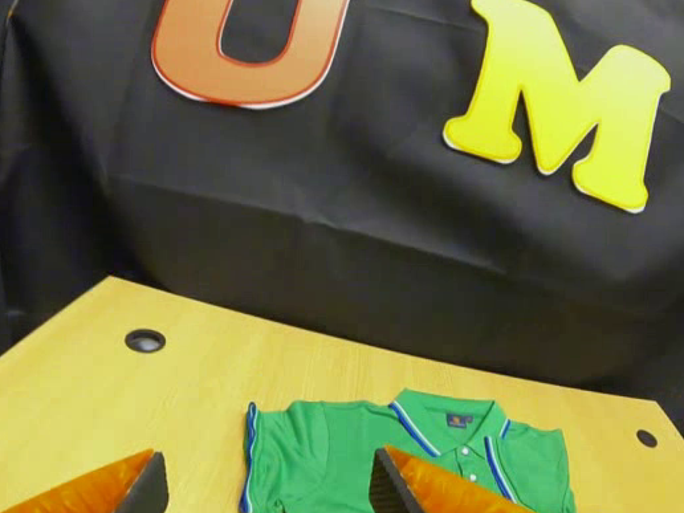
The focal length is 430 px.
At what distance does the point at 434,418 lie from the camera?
1.547 feet

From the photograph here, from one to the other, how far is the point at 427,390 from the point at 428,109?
420mm

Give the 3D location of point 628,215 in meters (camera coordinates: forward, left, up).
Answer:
(0.532, -0.436, 0.079)

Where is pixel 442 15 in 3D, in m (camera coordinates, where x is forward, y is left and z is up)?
(0.489, -0.151, 0.379)

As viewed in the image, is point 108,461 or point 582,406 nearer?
point 108,461

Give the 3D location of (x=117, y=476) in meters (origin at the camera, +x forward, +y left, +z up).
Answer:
(0.103, 0.069, -0.078)

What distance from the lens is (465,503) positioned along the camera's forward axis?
10.0cm

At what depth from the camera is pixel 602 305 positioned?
58.4 cm

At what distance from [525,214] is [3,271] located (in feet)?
2.736

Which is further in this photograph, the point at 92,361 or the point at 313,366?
the point at 313,366

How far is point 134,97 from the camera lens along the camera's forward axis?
51.9 centimetres

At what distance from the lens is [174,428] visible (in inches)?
13.51

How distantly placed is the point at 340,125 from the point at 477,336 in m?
0.397

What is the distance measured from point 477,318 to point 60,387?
1.823 feet

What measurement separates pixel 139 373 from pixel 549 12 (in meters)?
0.767

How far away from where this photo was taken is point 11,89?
1.510 ft

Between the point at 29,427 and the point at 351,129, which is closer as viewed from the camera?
the point at 29,427

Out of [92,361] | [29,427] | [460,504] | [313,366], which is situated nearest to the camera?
[460,504]

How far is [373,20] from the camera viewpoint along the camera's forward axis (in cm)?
49.9

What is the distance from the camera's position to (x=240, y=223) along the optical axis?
57.2 cm

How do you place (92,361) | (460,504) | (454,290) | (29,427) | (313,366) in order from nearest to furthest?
(460,504) < (29,427) < (92,361) < (313,366) < (454,290)

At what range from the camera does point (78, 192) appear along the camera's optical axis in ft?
1.815

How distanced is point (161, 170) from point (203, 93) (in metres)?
0.138
